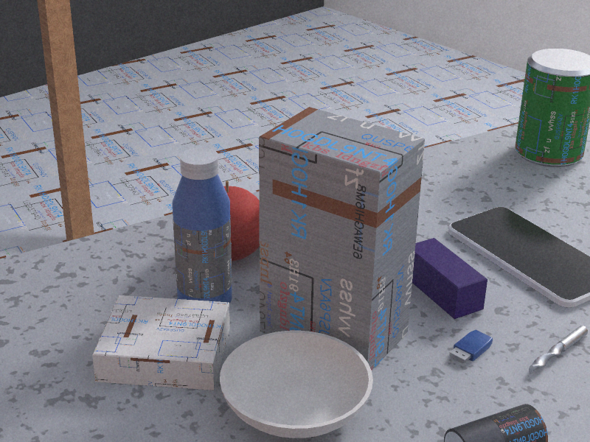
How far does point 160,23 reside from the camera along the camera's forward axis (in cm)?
383.5

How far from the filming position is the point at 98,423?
2.212ft

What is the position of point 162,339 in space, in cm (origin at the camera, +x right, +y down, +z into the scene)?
(-9.9, 8.9, 71.5)

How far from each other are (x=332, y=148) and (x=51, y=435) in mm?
278

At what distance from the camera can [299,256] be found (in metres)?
0.71

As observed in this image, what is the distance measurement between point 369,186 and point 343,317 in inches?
4.55

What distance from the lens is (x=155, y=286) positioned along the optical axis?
82.4cm

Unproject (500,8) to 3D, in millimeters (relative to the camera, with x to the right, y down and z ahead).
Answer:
(799, -827, 3735)

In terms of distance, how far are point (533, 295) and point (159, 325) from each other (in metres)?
0.32

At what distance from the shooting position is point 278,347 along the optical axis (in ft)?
2.37

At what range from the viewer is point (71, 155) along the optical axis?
7.912 feet

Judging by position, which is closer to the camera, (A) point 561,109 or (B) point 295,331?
(B) point 295,331

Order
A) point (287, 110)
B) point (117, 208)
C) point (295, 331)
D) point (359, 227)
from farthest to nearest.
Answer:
point (287, 110), point (117, 208), point (295, 331), point (359, 227)

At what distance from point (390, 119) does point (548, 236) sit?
2.48 m

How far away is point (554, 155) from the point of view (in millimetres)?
1021

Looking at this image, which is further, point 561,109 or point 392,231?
point 561,109

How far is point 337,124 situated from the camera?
70.1 cm
